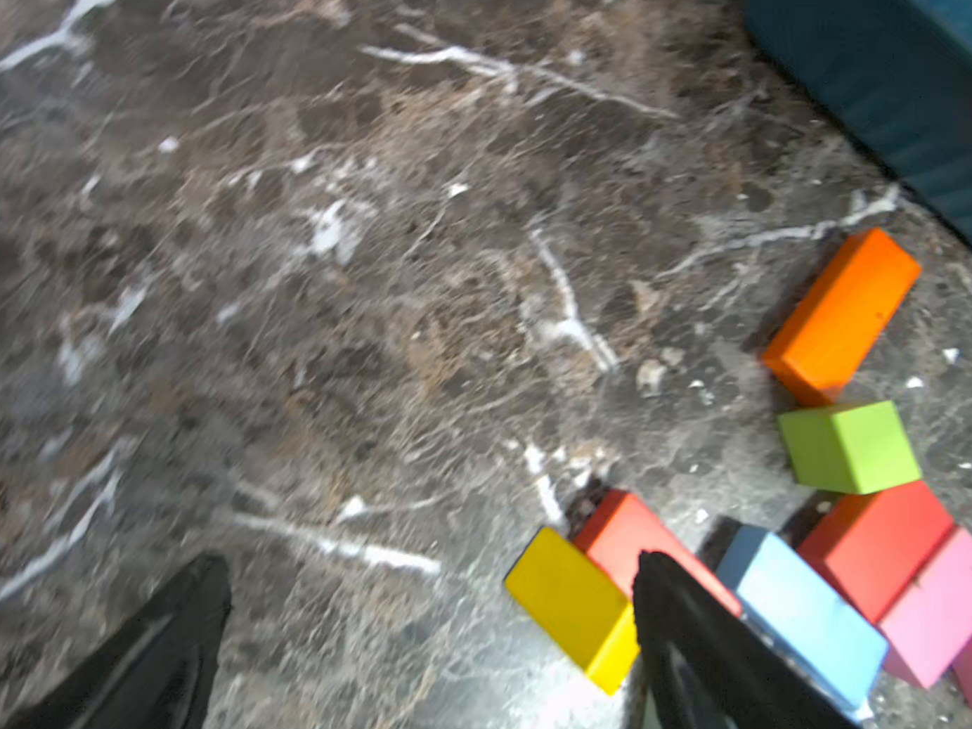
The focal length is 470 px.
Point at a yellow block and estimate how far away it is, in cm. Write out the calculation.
Pixel: (559, 585)
Endpoints: (551, 636), (611, 580)
Apparent size = sqrt((611 - 551)**2 + (636 - 580)**2) = 82 px
Actual size ~ 2.9 cm
Depth = focal length * actual size / apparent size = 470 * 2.9 / 82 = 16.6 cm
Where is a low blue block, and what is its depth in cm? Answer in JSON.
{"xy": [798, 609], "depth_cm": 18.7}
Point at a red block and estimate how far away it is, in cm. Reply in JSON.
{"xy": [882, 533], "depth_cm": 19.7}
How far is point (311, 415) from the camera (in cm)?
19.8
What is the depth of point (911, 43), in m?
0.206
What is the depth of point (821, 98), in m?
0.253
